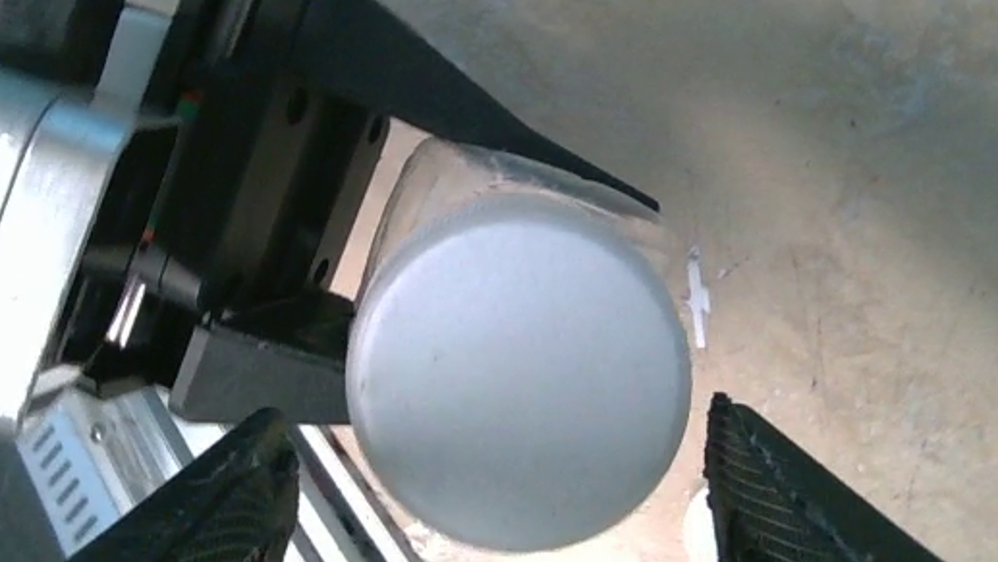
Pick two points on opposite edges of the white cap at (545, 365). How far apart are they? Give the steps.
Actual size ≈ 3.9 cm
Endpoints: (355, 308), (690, 409)
Size in the image = √((690 - 355)² + (409 - 308)²) = 350 px
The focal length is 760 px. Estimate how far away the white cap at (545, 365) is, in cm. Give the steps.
Distance = focal length × actual size / size in the image = 760 × 3.9 / 350 = 8.5 cm
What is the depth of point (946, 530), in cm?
23.7
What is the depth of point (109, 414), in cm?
37.6
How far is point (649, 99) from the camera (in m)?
0.304
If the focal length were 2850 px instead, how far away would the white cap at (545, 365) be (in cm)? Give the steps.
Distance = focal length × actual size / size in the image = 2850 × 3.9 / 350 = 31.8 cm
